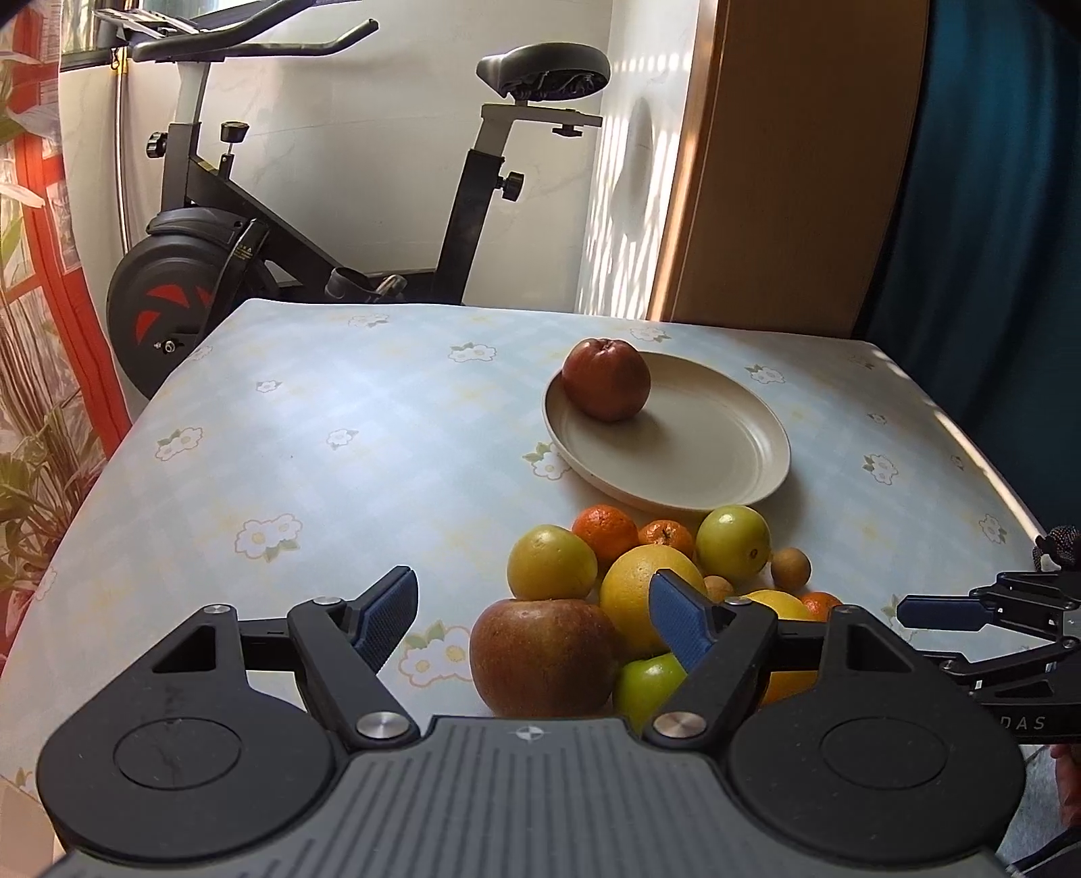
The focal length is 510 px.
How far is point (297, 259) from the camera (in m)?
0.807
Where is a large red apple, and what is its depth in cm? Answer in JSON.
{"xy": [606, 376], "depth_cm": 36.8}
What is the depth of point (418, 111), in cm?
87.9
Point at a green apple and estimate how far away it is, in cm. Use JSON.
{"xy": [734, 535], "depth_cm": 26.7}
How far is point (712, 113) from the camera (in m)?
0.441
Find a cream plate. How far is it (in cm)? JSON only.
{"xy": [703, 446], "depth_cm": 38.4}
